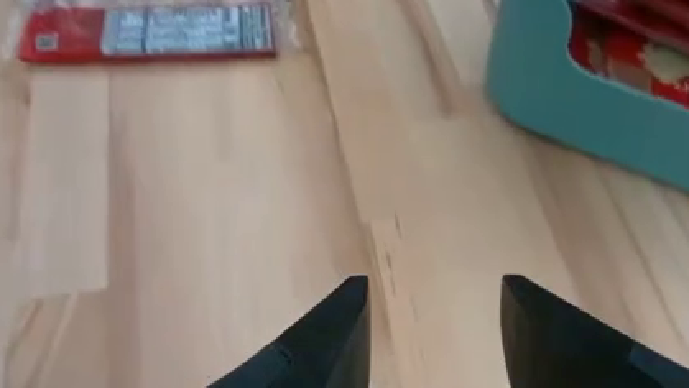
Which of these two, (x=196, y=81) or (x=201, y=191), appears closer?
(x=201, y=191)

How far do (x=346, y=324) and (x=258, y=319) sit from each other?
0.681 feet

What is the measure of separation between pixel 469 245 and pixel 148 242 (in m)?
0.179

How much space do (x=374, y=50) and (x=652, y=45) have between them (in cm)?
18.3

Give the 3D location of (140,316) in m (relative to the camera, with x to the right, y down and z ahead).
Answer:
(-0.102, 0.062, 0.276)

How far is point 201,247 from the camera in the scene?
0.298m

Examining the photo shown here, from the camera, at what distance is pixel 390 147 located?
34.1cm

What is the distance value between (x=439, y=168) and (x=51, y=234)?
8.77 inches

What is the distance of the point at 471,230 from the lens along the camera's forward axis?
31.3 cm

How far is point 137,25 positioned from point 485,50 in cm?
24.3

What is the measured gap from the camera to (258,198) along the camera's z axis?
1.037 ft

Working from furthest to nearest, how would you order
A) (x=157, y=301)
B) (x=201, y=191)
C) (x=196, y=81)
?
(x=196, y=81) → (x=201, y=191) → (x=157, y=301)

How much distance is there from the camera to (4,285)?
281 mm

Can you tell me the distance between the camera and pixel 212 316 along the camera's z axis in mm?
278

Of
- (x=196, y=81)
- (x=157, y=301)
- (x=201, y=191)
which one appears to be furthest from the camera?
(x=196, y=81)

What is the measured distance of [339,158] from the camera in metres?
0.334

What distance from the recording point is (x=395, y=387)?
0.264 metres

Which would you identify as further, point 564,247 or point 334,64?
point 334,64

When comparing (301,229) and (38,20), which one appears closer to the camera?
(301,229)

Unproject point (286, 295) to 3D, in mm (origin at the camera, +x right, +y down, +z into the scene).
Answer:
(-30, 54, 286)

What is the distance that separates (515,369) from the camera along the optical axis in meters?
0.092

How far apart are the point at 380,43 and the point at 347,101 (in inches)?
2.37

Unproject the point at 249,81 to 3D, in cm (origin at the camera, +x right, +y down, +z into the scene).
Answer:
(-6.2, -7.5, 36.1)
